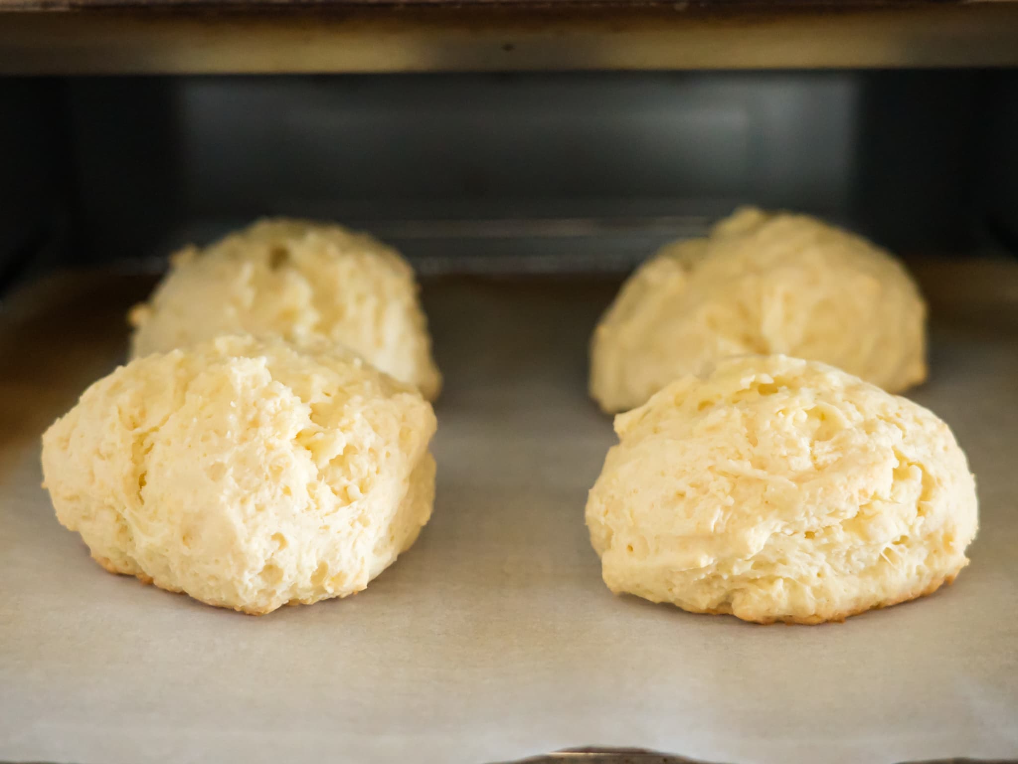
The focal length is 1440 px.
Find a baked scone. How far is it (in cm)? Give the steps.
Pixel: (244, 473)
Edges: (43, 470), (434, 473)
Size in pixels = sqrt((434 - 43)^2 + (473 - 470)^2) = 391 px
Actual size ≈ 7.3 cm
Depth = focal length * actual size / size in pixels = 1440 * 7.3 / 391 = 26.9 cm
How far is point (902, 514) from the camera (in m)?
0.26
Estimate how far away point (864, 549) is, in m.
0.26
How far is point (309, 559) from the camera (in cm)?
26.0
